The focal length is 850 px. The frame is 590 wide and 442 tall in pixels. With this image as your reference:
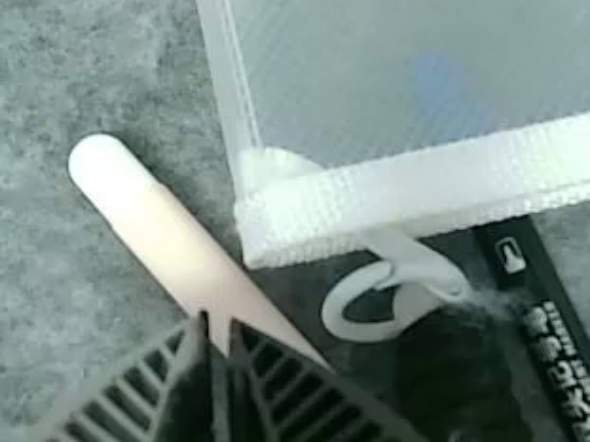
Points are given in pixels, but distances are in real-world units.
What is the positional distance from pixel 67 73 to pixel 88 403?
83 mm

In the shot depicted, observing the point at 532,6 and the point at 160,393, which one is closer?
the point at 160,393

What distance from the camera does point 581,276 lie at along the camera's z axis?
153mm

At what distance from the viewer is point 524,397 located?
147 mm

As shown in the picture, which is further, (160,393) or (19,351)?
(19,351)

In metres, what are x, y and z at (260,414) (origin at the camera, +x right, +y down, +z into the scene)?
(-0.004, 0.025, 0.108)

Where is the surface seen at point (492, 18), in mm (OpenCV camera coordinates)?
(38, -39, 165)

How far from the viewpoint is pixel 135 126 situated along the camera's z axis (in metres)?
0.17

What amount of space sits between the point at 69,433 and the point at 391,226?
0.06 meters

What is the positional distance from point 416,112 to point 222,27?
4.1cm

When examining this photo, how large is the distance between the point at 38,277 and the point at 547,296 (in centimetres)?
9.2

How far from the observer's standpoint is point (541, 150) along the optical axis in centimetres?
13.8

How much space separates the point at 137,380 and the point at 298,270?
0.05 metres

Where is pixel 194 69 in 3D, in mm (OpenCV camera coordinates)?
(-20, -30, 168)

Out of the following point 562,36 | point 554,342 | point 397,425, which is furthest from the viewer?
point 562,36

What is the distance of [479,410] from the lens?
0.454 feet

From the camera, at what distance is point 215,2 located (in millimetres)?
168

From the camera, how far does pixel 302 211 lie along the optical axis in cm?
13.6

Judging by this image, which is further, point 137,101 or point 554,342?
point 137,101

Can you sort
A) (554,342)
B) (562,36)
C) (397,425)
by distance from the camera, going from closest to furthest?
1. (397,425)
2. (554,342)
3. (562,36)

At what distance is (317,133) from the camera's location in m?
0.16

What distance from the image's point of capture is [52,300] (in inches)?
6.19
